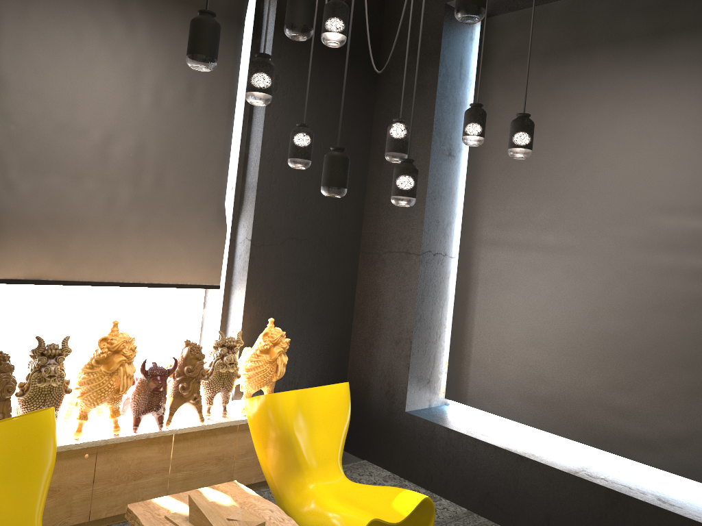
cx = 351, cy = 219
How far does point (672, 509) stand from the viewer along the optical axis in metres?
3.26

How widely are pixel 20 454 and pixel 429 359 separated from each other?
3.05 metres

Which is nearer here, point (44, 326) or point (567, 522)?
point (567, 522)

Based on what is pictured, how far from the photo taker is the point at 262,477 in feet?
13.5

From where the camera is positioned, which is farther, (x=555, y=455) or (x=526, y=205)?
(x=526, y=205)

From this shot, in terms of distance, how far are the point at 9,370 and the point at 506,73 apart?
3.92 meters

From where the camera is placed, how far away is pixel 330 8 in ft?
9.40

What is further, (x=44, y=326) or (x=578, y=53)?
(x=578, y=53)

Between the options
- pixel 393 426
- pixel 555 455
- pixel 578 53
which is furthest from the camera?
pixel 393 426

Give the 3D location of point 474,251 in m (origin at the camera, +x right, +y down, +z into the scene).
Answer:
(0.99, 0.26, 4.84)

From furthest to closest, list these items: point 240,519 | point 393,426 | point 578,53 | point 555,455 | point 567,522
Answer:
1. point 393,426
2. point 578,53
3. point 555,455
4. point 567,522
5. point 240,519

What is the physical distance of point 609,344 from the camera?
3.99 metres

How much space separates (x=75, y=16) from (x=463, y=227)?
3173 mm

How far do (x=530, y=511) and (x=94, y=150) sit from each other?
3.59 meters

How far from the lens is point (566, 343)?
13.8 feet

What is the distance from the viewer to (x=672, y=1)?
12.8 ft

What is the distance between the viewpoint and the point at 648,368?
12.4 feet

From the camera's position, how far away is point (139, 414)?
3.50 m

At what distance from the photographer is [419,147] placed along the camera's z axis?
15.8 feet

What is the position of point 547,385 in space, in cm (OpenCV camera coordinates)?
(139, 118, 428)

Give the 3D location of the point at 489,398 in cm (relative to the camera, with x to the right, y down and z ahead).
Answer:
(105, 136, 461)

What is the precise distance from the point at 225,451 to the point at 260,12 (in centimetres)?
318

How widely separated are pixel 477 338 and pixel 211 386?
2.08 m
